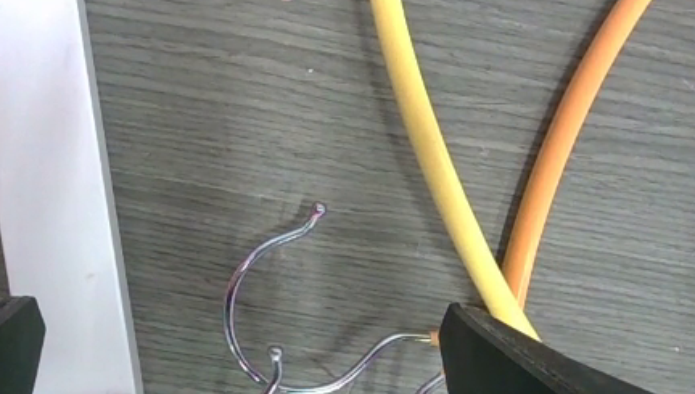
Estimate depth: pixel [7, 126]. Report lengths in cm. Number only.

17.0

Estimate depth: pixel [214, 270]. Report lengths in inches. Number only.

8.0

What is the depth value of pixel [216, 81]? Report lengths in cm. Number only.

20.3

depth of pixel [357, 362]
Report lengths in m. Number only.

0.210

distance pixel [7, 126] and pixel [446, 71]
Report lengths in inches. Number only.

5.0

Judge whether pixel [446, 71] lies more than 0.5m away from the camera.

no

